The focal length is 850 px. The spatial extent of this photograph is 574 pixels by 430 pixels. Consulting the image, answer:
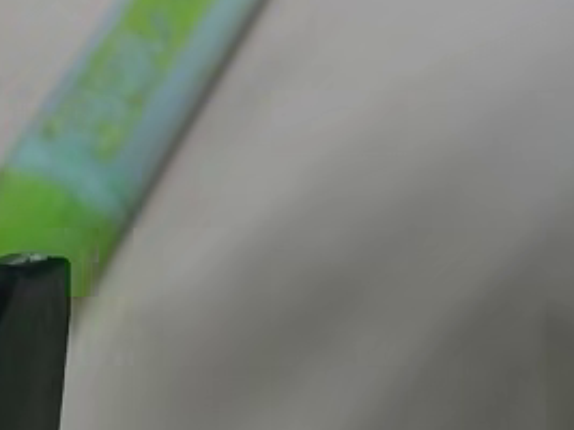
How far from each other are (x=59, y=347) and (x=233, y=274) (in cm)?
5.9

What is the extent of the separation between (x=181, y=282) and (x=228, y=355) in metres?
0.02

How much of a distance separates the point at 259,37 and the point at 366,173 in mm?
37

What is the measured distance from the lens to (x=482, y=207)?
154 millimetres

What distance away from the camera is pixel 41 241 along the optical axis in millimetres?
139

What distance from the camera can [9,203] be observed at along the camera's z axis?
0.14m

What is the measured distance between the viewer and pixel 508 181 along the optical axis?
0.16 meters

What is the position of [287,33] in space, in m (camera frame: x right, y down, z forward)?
(0.000, -0.037, 0.172)

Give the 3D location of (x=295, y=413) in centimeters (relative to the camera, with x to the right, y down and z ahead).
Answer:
(0.1, 3.2, 13.7)

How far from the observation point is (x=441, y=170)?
0.519 feet

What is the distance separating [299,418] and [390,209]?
1.64 inches

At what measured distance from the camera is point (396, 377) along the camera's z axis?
0.458 ft

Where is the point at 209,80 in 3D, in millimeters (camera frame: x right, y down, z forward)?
(-15, -26, 163)

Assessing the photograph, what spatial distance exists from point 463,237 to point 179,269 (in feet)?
0.17

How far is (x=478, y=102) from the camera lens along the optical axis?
0.542 feet

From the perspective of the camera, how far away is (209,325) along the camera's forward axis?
0.15 meters

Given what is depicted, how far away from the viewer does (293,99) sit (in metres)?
0.17
